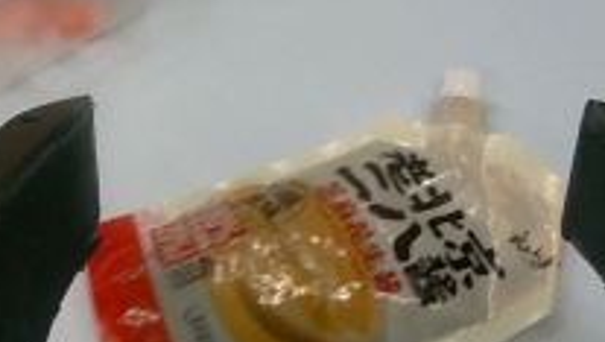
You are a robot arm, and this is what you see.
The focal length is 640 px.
the tray at 13,7 depth from viewpoint = 25 cm.
the pouch at 337,285 depth value = 20 cm.
camera-to-surface at 217,267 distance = 20 cm.
the surface at 185,65 z distance from camera = 29 cm.
real distance the surface at 92,290 to the tray at 13,7 = 12 cm.
the surface at 156,308 z-depth = 20 cm.
camera-to-surface at 235,65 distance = 29 cm.
